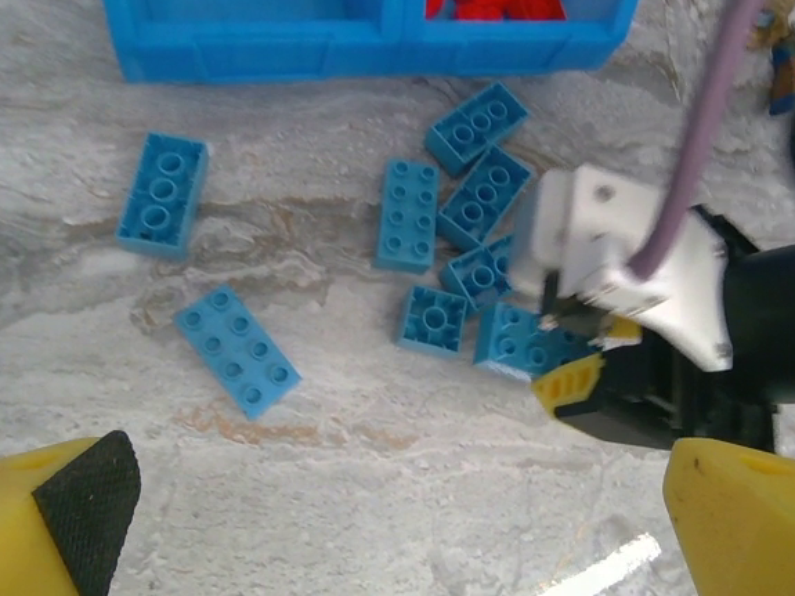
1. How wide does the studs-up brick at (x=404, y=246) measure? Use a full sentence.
For the studs-up brick at (x=404, y=246), the width is 3.0 cm.
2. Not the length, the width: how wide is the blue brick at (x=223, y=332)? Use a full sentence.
The physical width of the blue brick at (x=223, y=332) comes out to 3.1 cm.
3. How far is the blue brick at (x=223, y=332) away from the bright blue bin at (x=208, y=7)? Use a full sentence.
Going straight from the blue brick at (x=223, y=332) to the bright blue bin at (x=208, y=7) covers 21.9 cm.
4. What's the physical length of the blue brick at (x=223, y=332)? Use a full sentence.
Measured end to end, the blue brick at (x=223, y=332) is approximately 6.4 cm.
